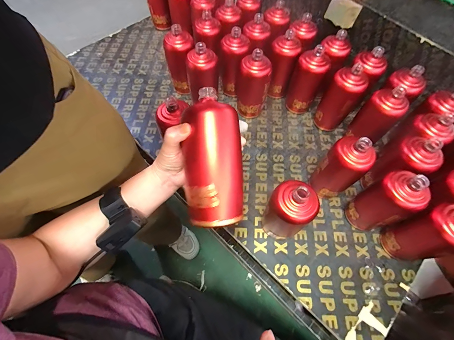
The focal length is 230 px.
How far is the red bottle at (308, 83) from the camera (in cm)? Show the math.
Edge pixels: (323, 46), (289, 111)
Actual size ≈ 20.7 cm
Apparent size = √((323 - 289)² + (111 - 46)²) = 73 px
Distance from the camera = focal length · actual size / apparent size = 230 · 20.7 / 73 = 65.2 cm
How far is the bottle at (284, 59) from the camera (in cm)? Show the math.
Edge pixels: (293, 30), (267, 94)
Actual size ≈ 19.9 cm
Apparent size = √((293 - 267)² + (94 - 30)²) = 69 px
Distance from the camera = focal length · actual size / apparent size = 230 · 19.9 / 69 = 66.3 cm
